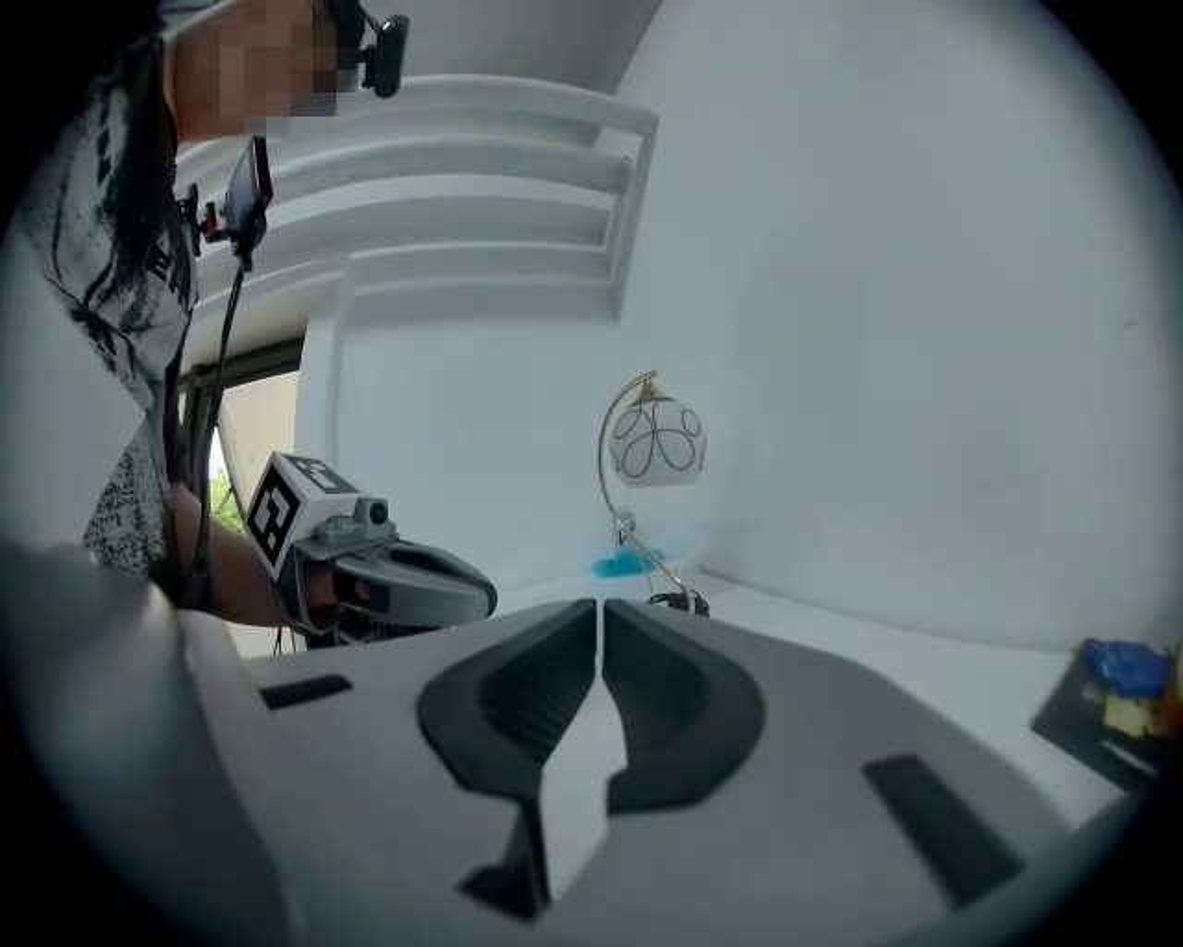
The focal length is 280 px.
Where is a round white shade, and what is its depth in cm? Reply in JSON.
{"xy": [655, 439], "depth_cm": 32.3}
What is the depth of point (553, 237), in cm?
85.9
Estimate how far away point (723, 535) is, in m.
0.580
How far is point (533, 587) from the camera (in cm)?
72.1
